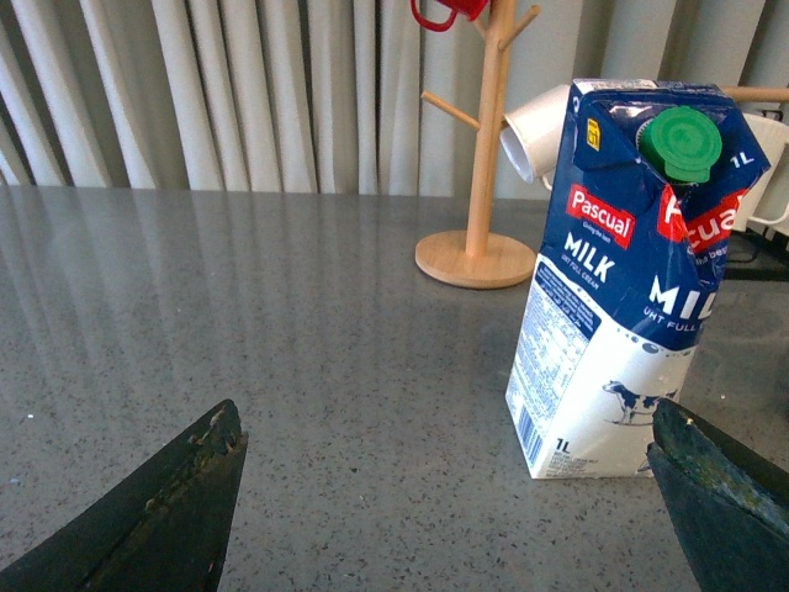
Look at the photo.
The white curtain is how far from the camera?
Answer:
Looks like 658 mm.
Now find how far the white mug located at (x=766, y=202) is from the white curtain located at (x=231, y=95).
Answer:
Looks like 633 mm.
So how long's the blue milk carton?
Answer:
Around 204 mm, longest side.
